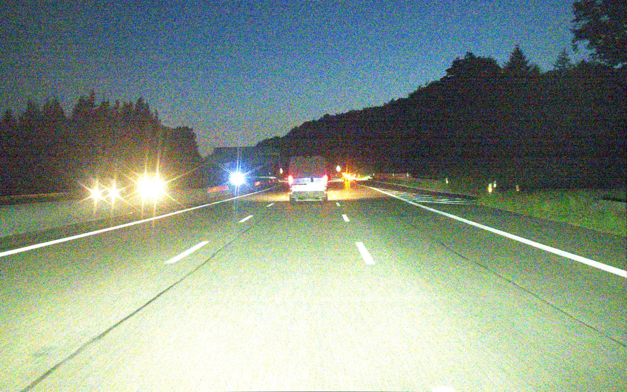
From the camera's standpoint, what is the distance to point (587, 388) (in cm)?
833

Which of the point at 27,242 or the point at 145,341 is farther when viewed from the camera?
the point at 27,242

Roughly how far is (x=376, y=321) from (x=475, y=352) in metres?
2.38

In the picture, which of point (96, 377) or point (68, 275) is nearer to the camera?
point (96, 377)

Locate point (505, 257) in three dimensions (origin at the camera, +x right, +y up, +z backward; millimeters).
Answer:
(3713, -1245, -21394)

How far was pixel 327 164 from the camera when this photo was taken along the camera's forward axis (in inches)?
2231

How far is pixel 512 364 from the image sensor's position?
31.1 feet

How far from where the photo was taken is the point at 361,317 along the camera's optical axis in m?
12.5

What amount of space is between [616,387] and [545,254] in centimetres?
1410

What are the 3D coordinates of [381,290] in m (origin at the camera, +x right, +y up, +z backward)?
(0.97, -1.34, -15.39)

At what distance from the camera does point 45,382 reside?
848 centimetres

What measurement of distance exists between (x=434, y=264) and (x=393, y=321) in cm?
780

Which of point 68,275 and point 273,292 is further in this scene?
point 68,275

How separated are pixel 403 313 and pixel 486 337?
2.05 meters

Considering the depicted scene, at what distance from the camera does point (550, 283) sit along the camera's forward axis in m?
16.5

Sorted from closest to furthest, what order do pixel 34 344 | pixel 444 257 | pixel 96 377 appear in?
pixel 96 377 → pixel 34 344 → pixel 444 257

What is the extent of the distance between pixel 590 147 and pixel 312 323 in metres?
66.7

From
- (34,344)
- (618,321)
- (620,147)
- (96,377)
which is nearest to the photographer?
(96,377)

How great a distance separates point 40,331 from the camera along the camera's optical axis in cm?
1126

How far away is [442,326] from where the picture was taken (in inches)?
465

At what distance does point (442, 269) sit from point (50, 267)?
6.70 meters

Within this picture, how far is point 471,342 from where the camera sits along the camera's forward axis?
10684mm

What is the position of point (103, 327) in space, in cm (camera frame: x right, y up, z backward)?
(-216, -139, -1161)
